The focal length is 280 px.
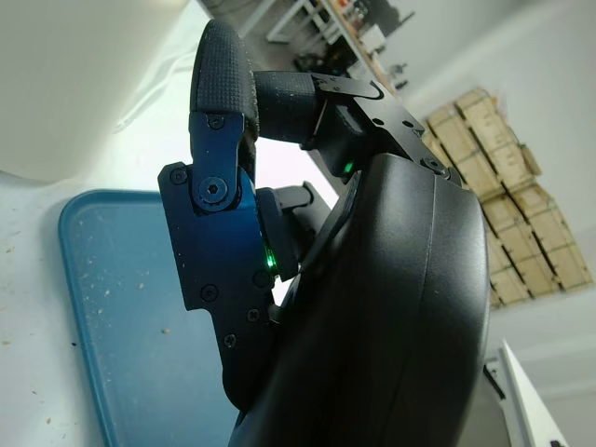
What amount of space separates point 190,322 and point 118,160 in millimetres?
159

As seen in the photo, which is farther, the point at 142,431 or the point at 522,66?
the point at 522,66

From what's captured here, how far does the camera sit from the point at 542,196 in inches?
100.63

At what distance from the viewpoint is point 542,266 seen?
2637 mm

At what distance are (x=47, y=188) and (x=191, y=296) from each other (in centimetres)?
20.6

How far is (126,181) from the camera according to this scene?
25.1 cm

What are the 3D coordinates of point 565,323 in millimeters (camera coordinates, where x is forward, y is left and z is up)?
(2621, -2647, -991)

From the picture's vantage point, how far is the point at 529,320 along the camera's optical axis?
9.098 feet

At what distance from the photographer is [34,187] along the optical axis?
0.196 metres

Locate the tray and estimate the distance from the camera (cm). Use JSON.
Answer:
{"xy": [120, 306], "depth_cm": 20.1}

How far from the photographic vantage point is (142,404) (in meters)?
0.184

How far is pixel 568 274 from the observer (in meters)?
2.546

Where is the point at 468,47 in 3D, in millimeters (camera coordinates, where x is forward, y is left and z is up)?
(2675, -1724, 1673)

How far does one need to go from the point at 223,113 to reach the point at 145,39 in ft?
0.356

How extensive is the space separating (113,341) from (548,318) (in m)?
3.743

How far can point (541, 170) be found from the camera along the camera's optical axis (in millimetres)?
2606

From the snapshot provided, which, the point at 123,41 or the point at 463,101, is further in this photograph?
the point at 463,101

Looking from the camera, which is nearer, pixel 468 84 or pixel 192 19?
pixel 192 19
